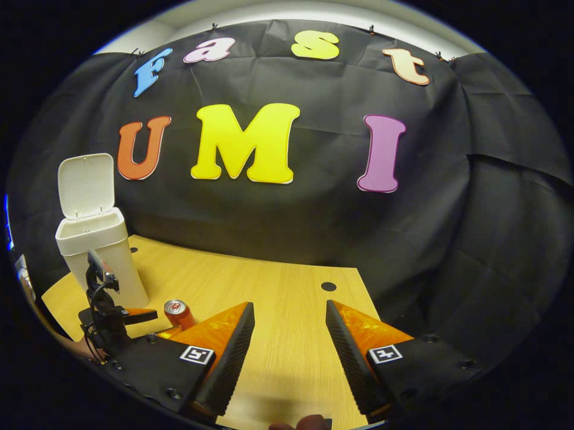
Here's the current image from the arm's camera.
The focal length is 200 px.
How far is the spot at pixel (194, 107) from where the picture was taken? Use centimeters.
55.3 cm from the camera.
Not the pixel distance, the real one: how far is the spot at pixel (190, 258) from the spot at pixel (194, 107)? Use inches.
About 26.8 in, straight-line.
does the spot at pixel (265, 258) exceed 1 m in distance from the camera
no
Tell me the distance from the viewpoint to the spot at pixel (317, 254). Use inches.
Approximately 29.4 in.
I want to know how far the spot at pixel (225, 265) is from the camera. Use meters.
Around 0.704 m.
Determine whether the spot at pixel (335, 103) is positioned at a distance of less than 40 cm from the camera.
no
